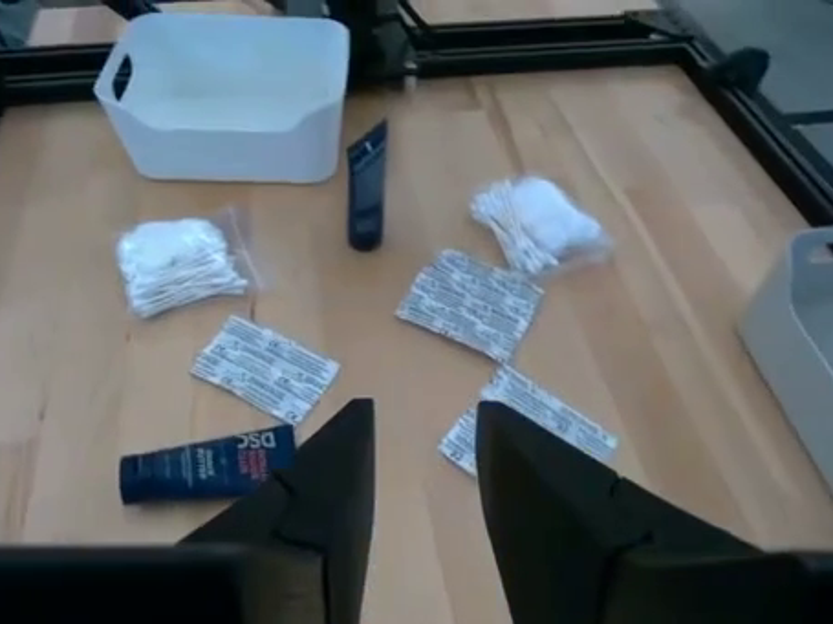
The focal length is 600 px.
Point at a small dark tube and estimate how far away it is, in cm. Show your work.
Pixel: (218, 467)
Edge pixels: (203, 441), (214, 496)
Apparent span = √((214 − 203)² + (496 − 441)²) = 56 px
Actual span ≈ 3.3 cm
Distance = focal length × actual span / apparent span = 600 × 3.3 / 56 = 35.4 cm
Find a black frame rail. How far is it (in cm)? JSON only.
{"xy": [425, 52], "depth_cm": 62.5}
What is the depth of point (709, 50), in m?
0.643
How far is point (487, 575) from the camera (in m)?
0.334
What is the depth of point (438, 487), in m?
0.364
